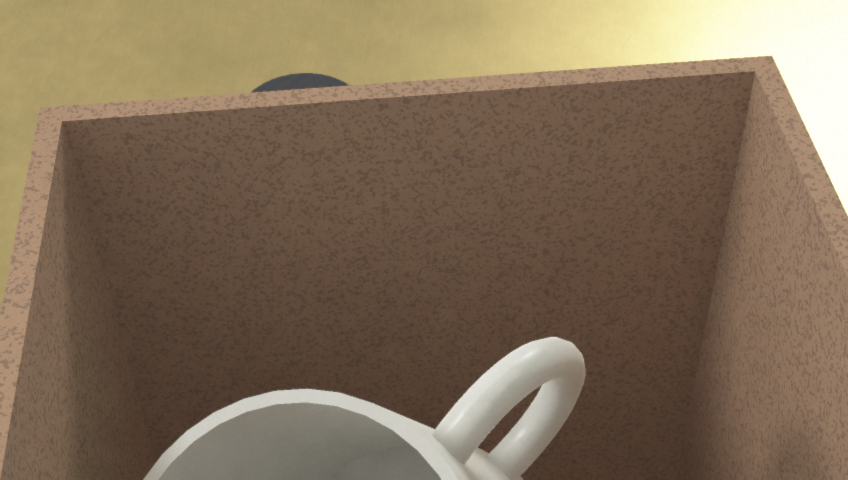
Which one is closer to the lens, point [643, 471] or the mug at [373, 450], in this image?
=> The mug at [373, 450].
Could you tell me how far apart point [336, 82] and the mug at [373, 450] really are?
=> 17.2 cm.
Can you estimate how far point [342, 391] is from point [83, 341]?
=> 10.8 cm.
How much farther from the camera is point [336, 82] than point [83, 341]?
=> 14.5 cm.
